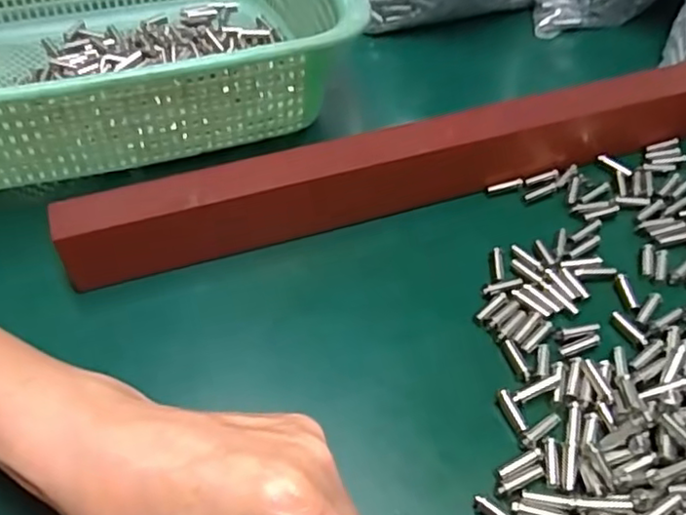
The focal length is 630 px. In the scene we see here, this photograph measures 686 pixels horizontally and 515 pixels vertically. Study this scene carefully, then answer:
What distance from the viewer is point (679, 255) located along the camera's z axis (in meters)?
0.33

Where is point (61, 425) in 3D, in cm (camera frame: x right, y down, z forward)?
(-8.9, 5.4, 19.4)

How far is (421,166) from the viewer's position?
1.110ft

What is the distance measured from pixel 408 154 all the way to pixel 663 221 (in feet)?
0.46

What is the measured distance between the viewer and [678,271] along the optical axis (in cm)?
31.9

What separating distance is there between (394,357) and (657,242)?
0.15m

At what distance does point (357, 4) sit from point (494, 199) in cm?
13.1

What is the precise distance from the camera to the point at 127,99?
0.33m

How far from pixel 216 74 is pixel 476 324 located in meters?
0.18

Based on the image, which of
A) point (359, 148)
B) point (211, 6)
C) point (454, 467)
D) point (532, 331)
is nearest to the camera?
point (454, 467)

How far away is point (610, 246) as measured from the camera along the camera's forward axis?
13.10 inches

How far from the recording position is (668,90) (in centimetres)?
36.9

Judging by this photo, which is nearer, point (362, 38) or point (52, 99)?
point (52, 99)

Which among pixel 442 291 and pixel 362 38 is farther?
pixel 362 38

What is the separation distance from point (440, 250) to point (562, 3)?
256 mm

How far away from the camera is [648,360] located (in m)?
0.28

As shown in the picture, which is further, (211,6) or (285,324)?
(211,6)

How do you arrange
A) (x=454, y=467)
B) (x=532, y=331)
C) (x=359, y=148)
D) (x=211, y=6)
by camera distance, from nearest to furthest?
(x=454, y=467) → (x=532, y=331) → (x=359, y=148) → (x=211, y=6)

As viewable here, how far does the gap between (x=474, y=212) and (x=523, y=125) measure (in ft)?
0.17

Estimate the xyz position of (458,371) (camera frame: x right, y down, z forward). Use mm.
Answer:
(52, 53, 285)

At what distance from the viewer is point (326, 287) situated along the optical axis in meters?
0.32

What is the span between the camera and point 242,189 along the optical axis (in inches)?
12.25

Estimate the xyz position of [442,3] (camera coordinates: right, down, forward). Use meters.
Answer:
(0.071, -0.178, 0.477)
